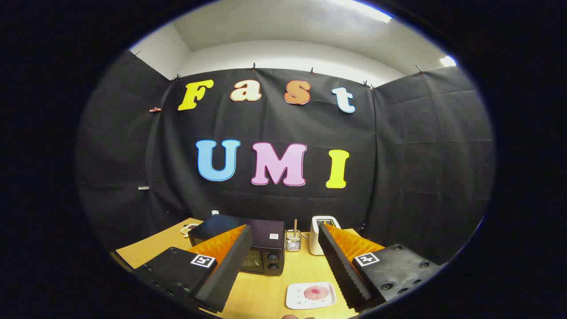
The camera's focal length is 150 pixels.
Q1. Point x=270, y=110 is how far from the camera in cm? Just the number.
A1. 91.5

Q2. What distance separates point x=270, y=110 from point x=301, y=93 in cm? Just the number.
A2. 28.4

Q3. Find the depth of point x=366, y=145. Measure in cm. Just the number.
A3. 98.7

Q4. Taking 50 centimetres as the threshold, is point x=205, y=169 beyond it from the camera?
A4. yes

